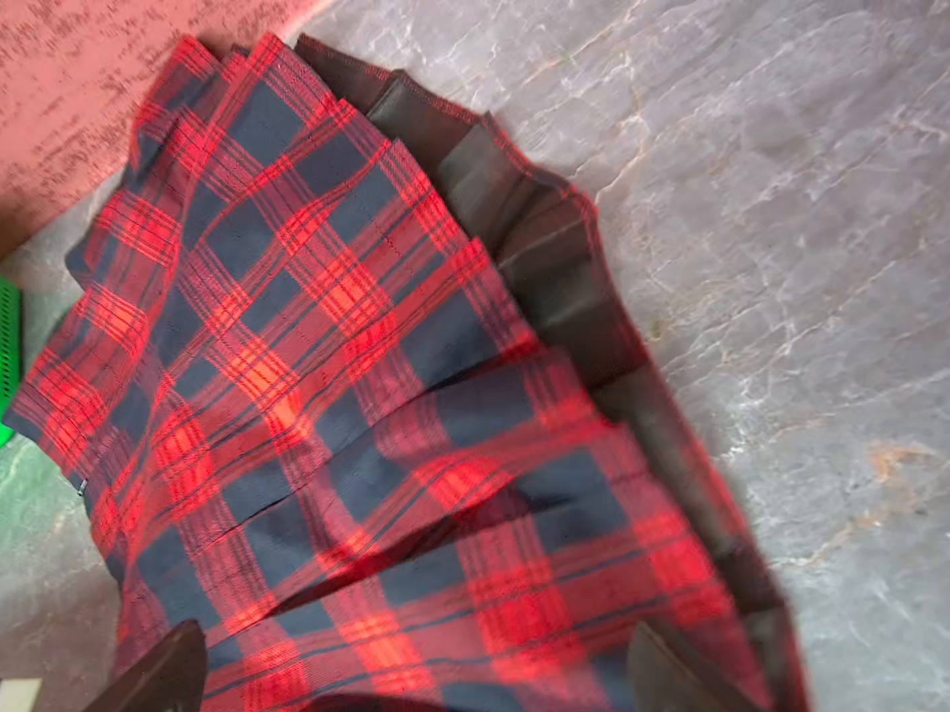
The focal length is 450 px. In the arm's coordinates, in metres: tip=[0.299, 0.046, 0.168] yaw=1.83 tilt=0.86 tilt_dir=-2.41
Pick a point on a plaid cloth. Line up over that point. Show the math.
Plaid cloth: pixel (363, 486)
Spot straight below the gripper: (543, 580)
Gap right in the picture: about -0.092 m
Gap up in the picture: about 0.044 m
Picture right, in the arm's axes = (cos(yaw), sin(yaw)) = (cos(1.83), sin(1.83)) = (-0.256, 0.967)
Picture up, in the arm's axes = (-sin(yaw), cos(yaw)) = (-0.967, -0.256)
Move = gap right * picture right + gap up * picture up = -0.092 * (-0.256, 0.967) + 0.044 * (-0.967, -0.256) = (-0.019, -0.100) m
Target = tip + move = (0.299, 0.046) + (-0.019, -0.100) = (0.280, -0.054) m
Length of the move = sqrt((-0.019)^2 + (-0.100)^2) = 0.102 m
Already lined up (within 0.02 m)? 0.102 >= 0.02, so no
